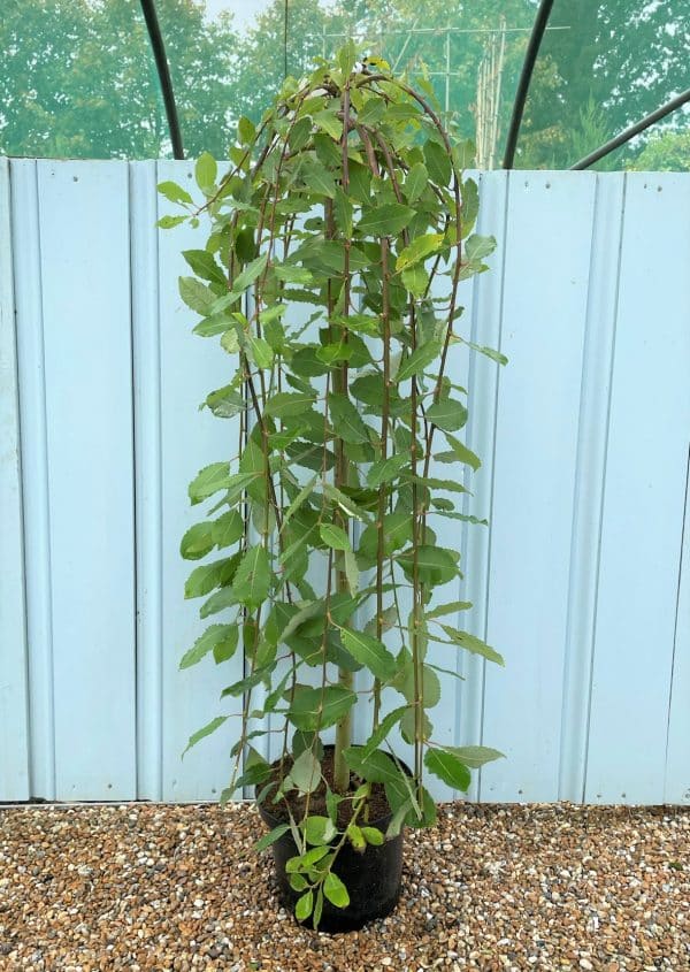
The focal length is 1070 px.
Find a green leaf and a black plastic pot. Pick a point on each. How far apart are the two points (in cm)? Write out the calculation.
Green leaf: at (317, 704), depth ≈ 186.8 cm
Black plastic pot: at (353, 872), depth ≈ 193.8 cm
Difference across the image ≈ 32.3 cm
Depth difference = 193.8 - 186.8 = 7.0 cm
Total distance = sqrt(difference across the image^2 + depth difference^2) = sqrt(32.3^2 + 7.0^2) = 33.0 cm
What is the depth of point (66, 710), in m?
2.339
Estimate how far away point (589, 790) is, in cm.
238.7
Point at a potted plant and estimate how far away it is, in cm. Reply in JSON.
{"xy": [338, 464], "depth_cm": 193.2}
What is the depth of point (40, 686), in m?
2.334
